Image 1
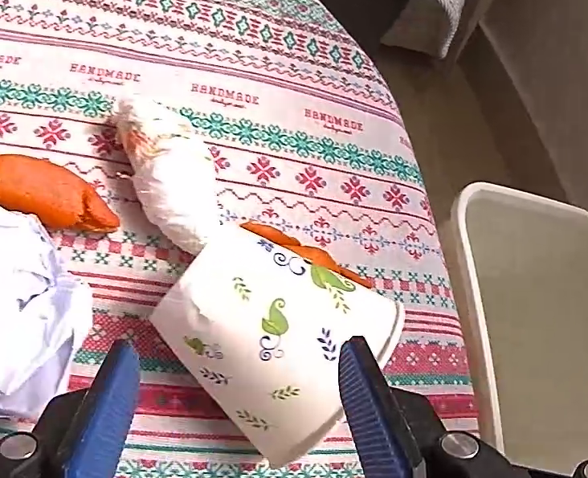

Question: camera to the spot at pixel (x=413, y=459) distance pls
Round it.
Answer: Approx. 0.08 m.

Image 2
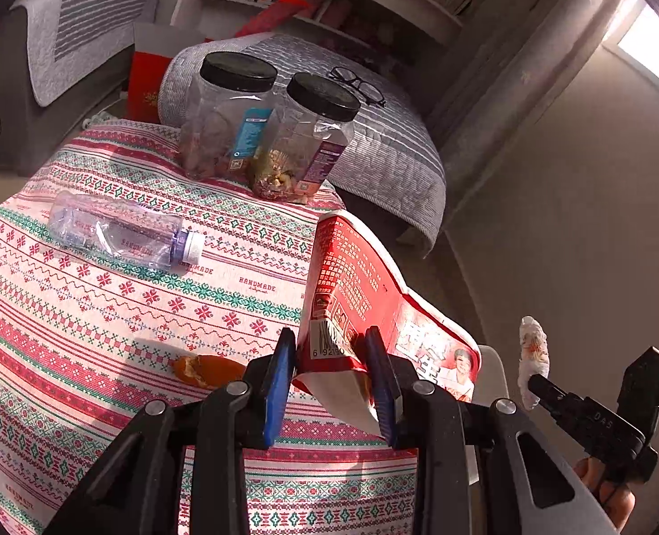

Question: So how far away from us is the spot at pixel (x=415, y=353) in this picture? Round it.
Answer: Approx. 0.14 m.

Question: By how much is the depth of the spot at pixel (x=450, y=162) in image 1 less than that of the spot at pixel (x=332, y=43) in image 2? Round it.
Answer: 0.13 m.

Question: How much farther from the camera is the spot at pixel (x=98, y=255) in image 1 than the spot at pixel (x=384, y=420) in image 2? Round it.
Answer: 0.13 m.

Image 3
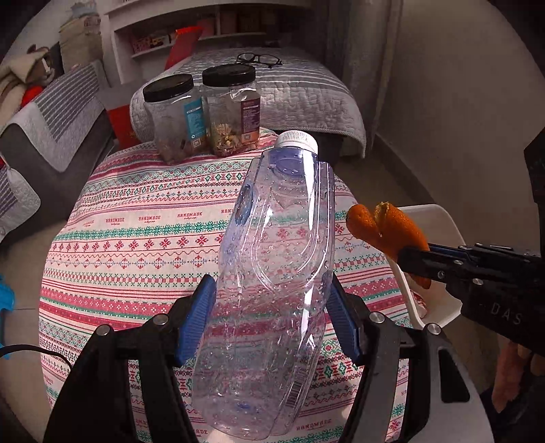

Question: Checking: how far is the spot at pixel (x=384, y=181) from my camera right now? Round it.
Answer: Approx. 0.76 m.

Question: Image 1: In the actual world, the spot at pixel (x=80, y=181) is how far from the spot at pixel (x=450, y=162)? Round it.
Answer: Approx. 0.67 m.

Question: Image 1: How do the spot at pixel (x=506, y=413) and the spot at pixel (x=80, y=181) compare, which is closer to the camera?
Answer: The spot at pixel (x=80, y=181).

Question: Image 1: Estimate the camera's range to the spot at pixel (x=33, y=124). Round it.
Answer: Approx. 0.22 m.

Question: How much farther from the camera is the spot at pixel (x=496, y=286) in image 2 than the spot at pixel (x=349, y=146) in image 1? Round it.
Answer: 0.42 m.

